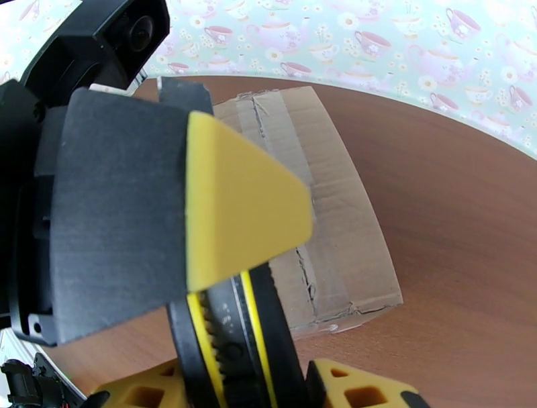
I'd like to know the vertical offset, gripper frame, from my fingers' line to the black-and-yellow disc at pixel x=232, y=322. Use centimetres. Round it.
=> To bring the jaws onto the black-and-yellow disc at pixel x=232, y=322 vertically in the wrist view, the gripper should travel 3 cm up.
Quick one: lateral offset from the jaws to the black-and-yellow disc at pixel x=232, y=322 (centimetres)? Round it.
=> The lateral offset of the black-and-yellow disc at pixel x=232, y=322 from the gripper fingertips is 1 cm left.
